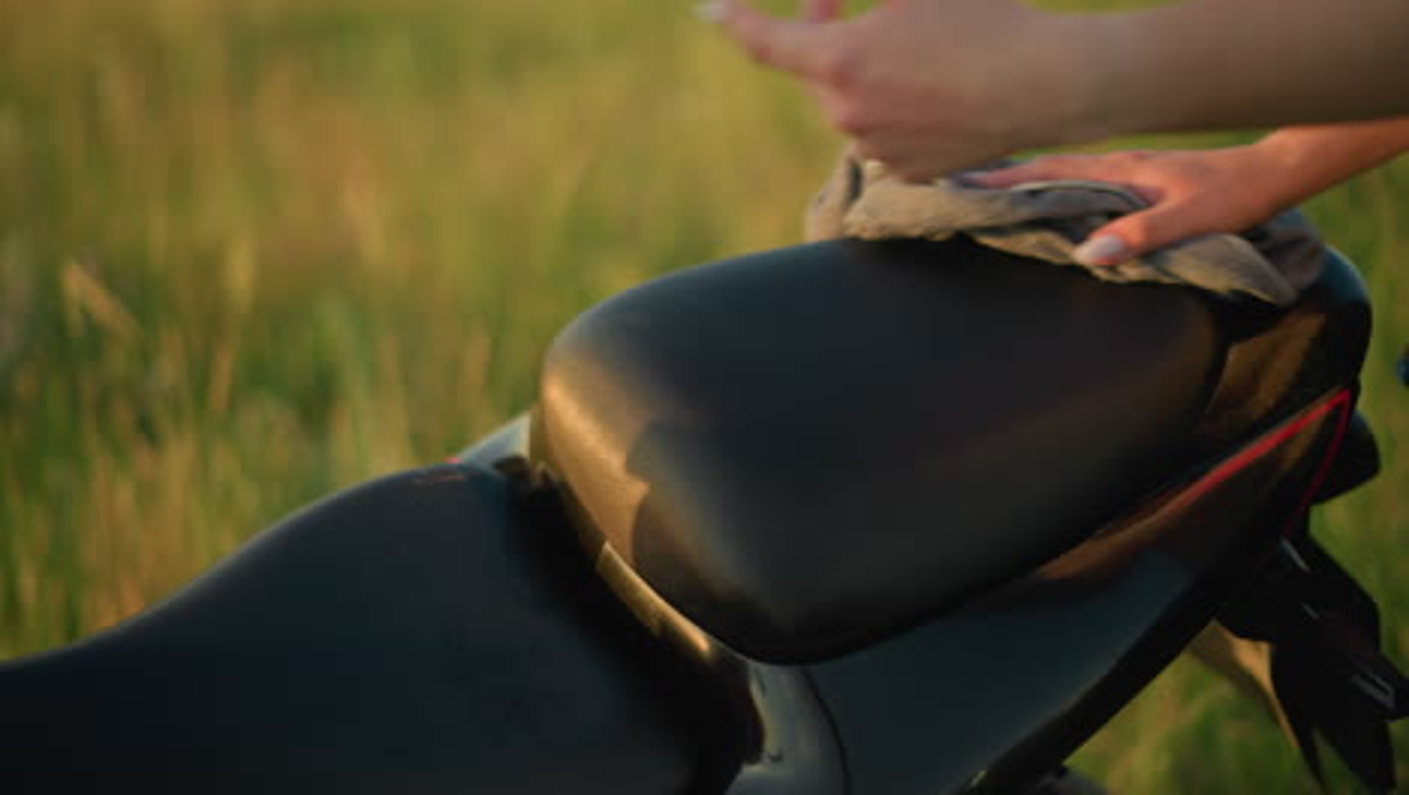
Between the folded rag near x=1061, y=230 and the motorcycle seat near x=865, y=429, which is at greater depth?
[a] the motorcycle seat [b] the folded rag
[b]
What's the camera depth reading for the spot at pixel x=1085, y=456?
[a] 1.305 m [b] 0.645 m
[b]
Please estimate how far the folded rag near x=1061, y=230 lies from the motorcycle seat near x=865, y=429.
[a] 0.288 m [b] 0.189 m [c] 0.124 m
[b]
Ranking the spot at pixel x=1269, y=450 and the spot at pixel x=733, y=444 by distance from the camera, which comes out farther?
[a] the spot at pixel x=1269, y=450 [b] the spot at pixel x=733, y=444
[a]
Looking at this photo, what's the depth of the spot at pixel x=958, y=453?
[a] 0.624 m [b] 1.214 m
[a]
